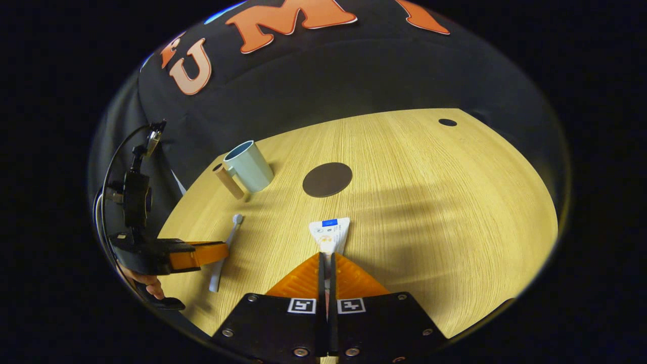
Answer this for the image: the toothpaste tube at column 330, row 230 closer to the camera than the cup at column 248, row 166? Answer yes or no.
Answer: Yes.
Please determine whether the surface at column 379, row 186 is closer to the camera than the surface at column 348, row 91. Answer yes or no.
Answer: Yes.
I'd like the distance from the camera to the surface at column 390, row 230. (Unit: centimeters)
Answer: About 16.5 centimeters.
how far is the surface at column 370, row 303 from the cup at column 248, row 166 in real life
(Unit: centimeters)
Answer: About 28.8 centimeters.
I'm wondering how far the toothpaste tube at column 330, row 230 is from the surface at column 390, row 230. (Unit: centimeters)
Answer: About 6.7 centimeters.
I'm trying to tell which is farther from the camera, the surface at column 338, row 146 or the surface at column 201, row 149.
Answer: The surface at column 201, row 149.
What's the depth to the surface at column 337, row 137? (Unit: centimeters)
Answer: About 38.5 centimeters.
